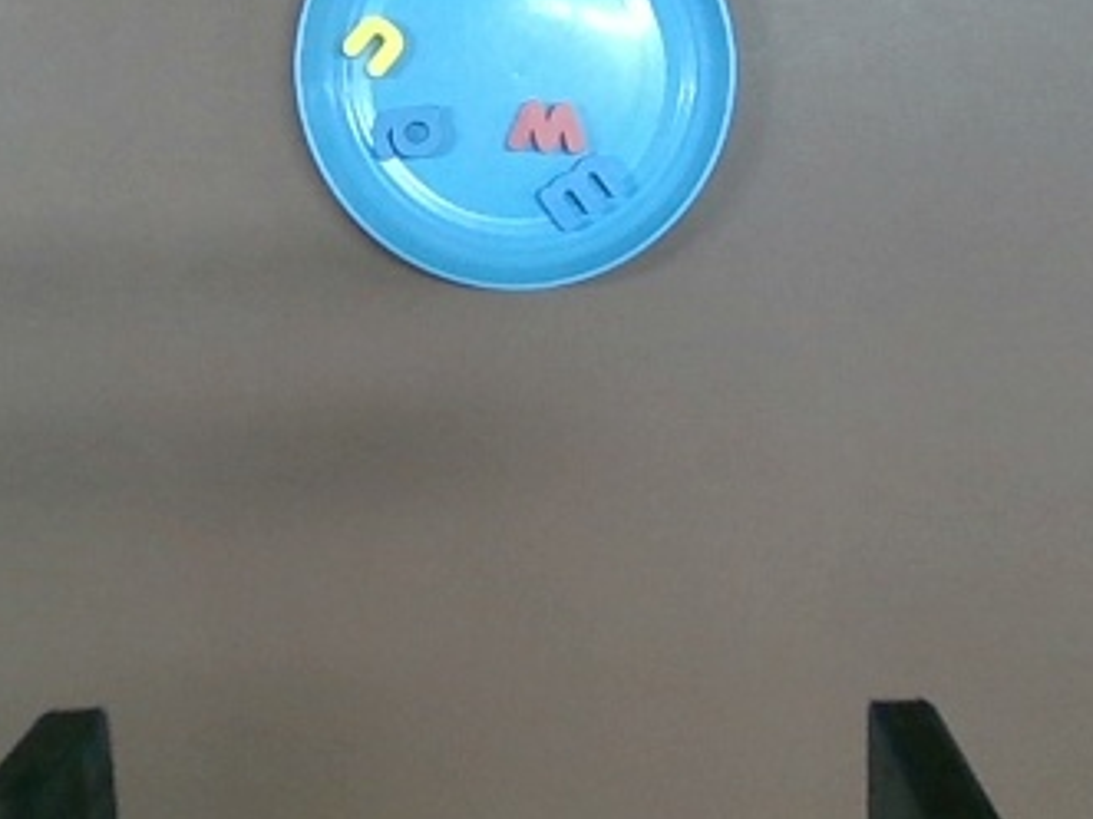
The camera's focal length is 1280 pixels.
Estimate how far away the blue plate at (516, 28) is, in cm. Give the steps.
Actual size ~ 19.8 cm
Opposite edges: (295, 69), (734, 69)
Apparent size = 734 - 295 = 439 px
Depth = focal length * actual size / apparent size = 1280 * 19.8 / 439 = 57.7 cm
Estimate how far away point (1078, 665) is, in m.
0.635
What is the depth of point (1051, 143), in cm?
60.0
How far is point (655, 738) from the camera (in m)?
0.644
